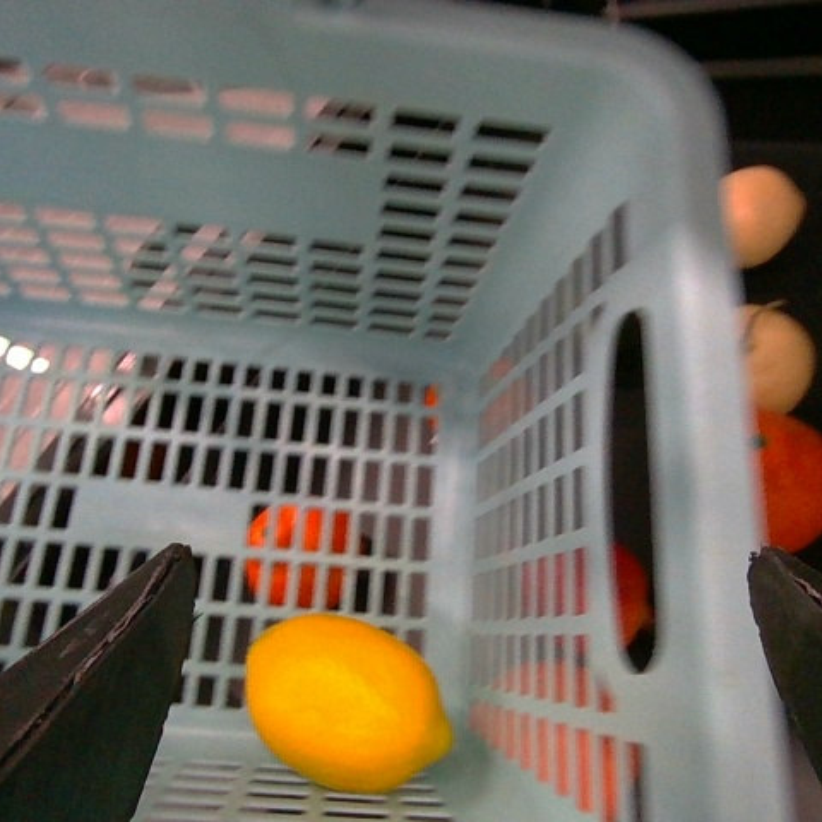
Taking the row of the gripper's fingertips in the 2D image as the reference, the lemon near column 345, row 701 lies below it.
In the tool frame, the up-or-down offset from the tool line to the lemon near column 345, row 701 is 6.1 in down.
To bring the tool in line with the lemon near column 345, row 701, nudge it left.
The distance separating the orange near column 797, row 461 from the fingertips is 14.7 in.
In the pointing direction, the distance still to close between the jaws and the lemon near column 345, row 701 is 3.8 in.
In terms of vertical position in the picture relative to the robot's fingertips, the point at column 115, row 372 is further up.
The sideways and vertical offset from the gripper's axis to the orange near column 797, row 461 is 8.7 in right and 6.0 in down.
